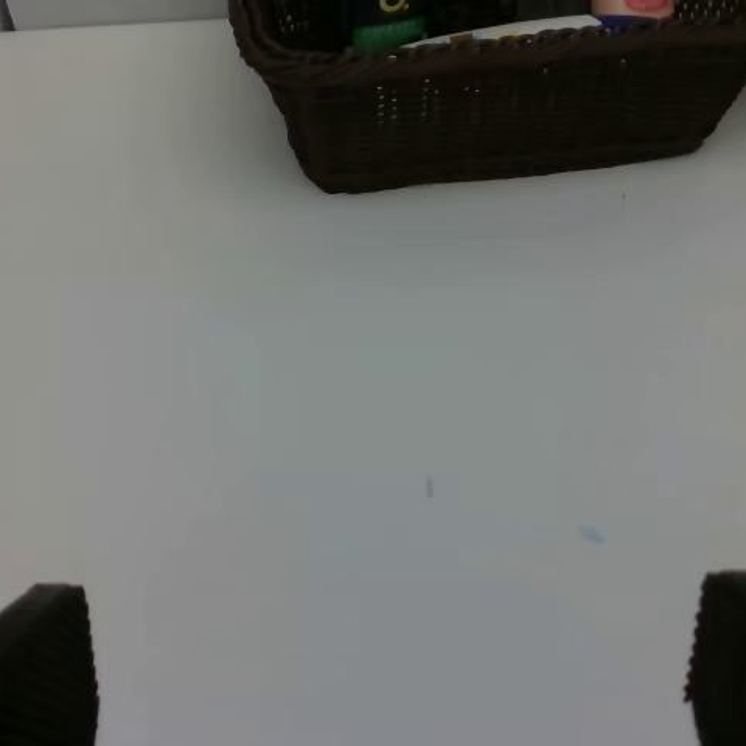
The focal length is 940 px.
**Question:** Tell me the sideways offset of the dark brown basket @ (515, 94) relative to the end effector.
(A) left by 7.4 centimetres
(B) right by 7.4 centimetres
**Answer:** B

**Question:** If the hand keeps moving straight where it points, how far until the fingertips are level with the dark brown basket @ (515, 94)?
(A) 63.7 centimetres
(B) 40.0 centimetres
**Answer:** B

